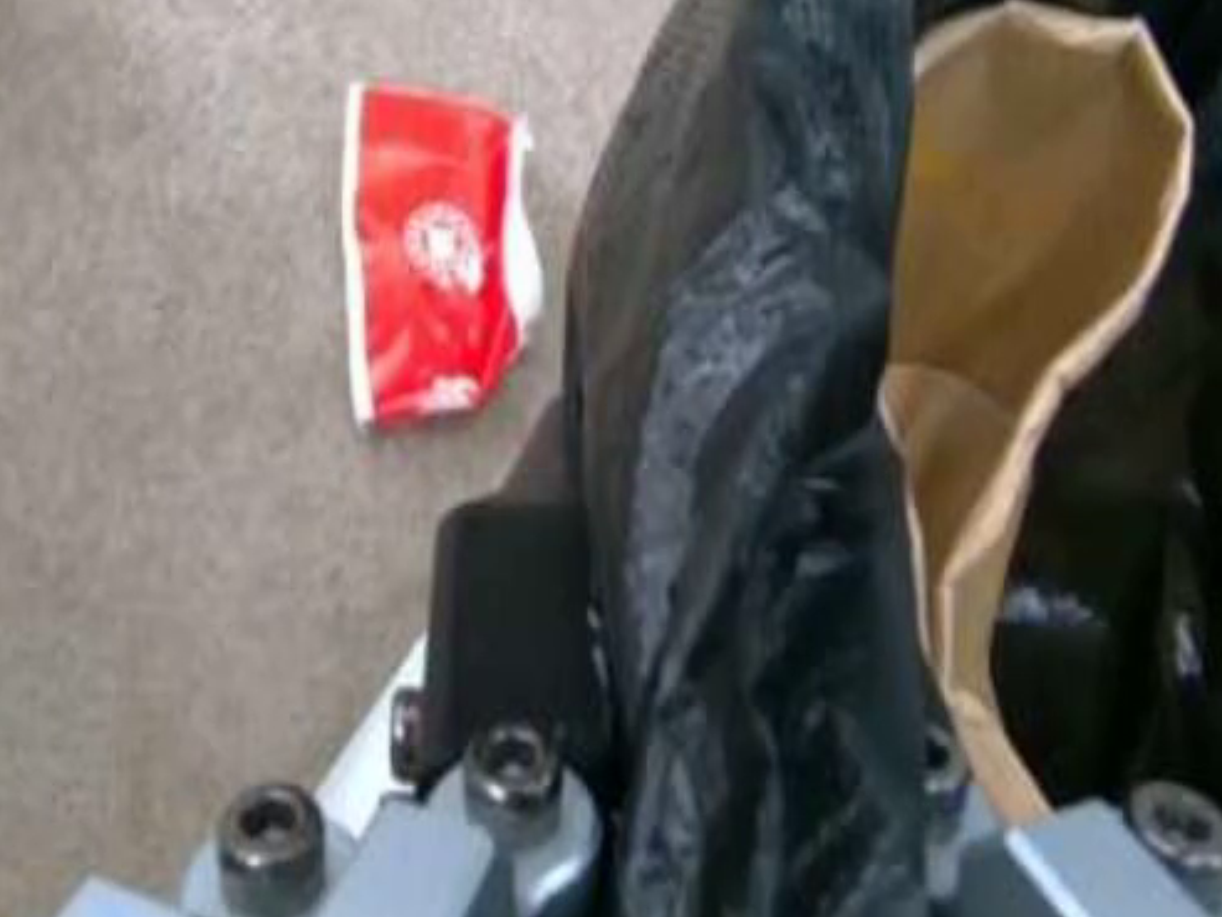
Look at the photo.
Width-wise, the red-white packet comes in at 9.5 cm.
